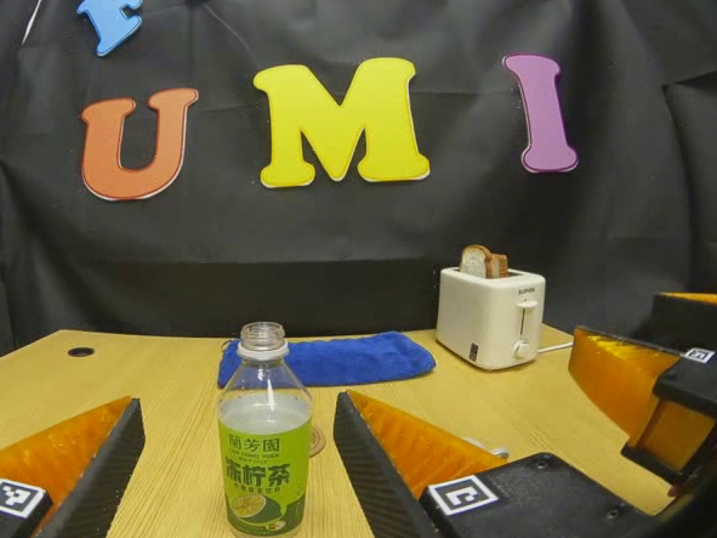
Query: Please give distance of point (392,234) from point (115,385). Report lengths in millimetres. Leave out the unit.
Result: 540
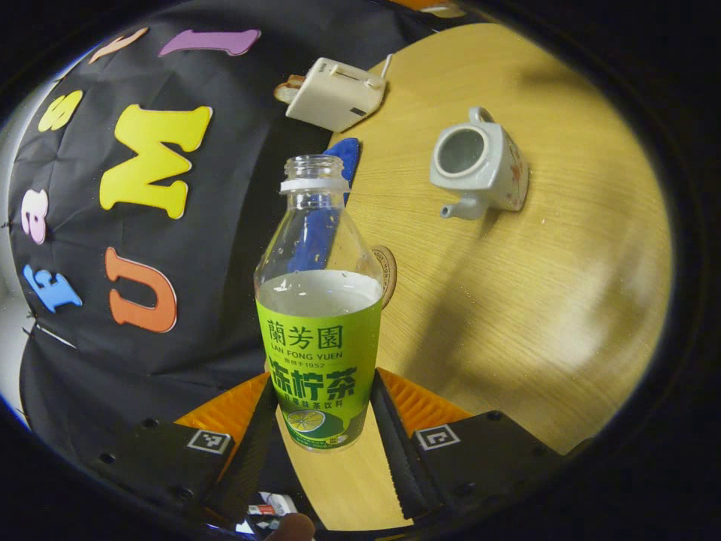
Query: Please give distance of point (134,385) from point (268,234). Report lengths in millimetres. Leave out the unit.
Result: 793
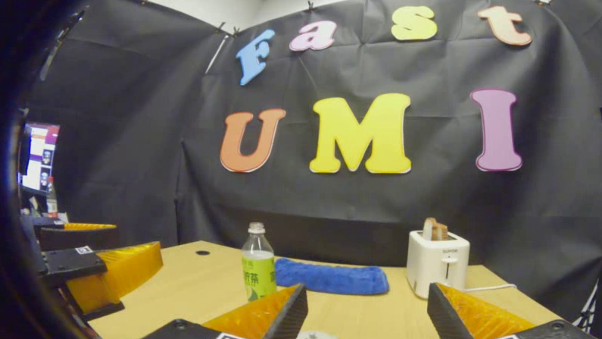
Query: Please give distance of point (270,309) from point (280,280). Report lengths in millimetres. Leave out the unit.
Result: 549
